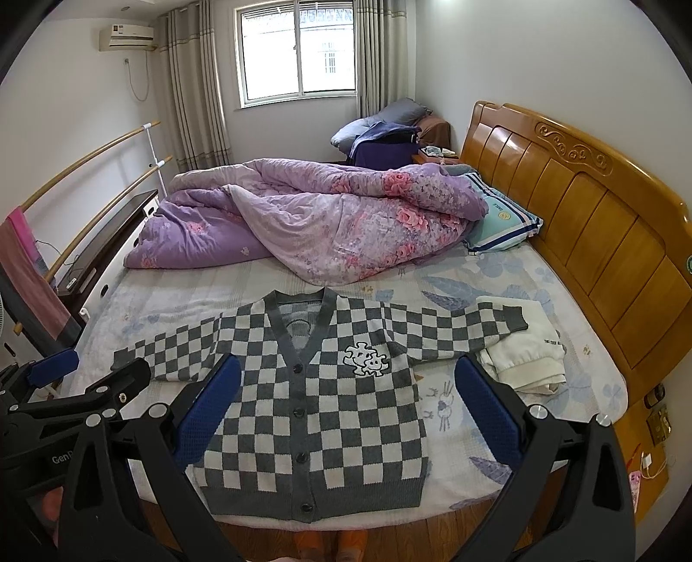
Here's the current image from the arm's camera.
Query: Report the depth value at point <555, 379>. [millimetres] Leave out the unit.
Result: 513
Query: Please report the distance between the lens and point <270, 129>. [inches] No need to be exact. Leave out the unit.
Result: 105
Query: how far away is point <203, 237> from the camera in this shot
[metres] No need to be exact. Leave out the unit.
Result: 0.98
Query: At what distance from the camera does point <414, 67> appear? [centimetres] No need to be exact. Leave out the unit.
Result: 223
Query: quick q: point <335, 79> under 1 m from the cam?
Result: No.
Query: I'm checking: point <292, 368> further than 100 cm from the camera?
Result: No.
